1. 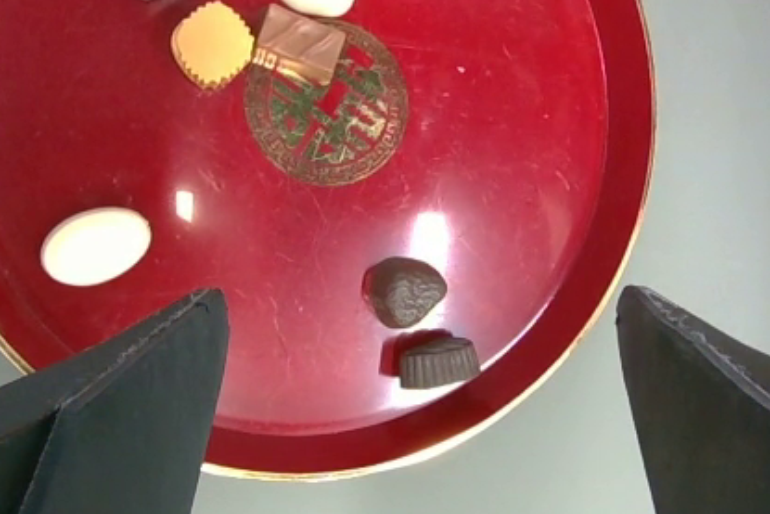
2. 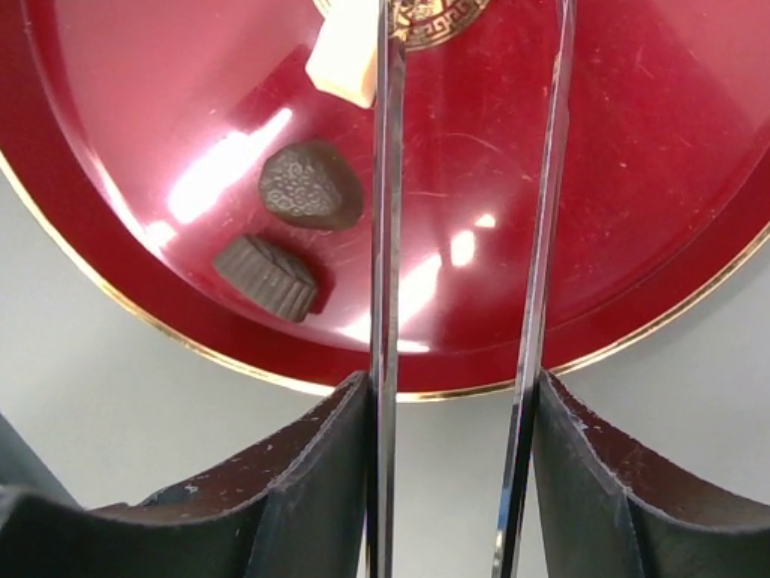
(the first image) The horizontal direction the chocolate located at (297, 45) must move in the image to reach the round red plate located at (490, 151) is right.
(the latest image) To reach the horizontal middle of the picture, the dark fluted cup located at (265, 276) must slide right.
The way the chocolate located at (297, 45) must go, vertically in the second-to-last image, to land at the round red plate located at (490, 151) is down.
